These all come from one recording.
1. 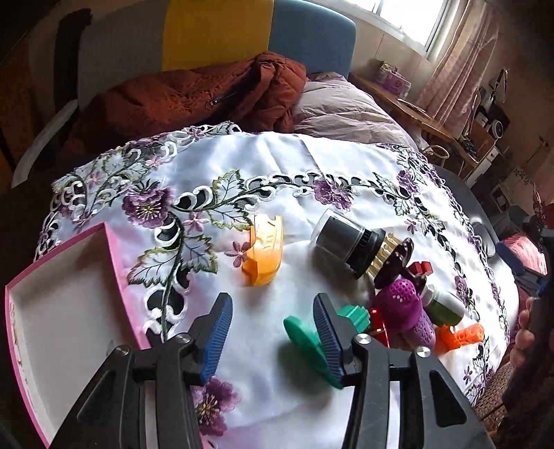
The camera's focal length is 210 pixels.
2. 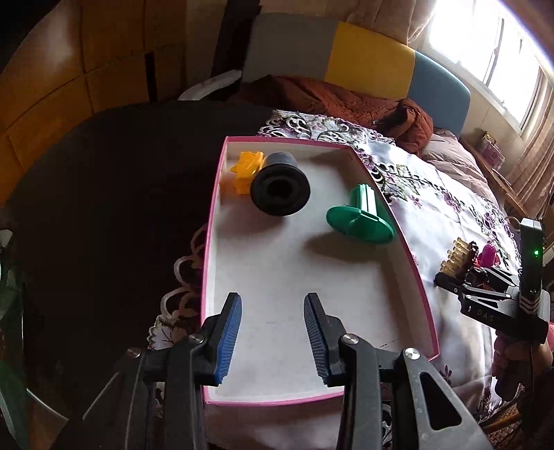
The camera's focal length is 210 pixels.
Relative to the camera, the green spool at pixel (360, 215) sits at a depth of 18.7 cm.
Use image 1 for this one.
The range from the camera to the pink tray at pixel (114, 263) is 13.6 cm.
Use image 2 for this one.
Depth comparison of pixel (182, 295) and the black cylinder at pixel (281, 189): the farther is the black cylinder at pixel (281, 189).
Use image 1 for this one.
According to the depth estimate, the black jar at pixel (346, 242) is 18.9 cm from the camera.
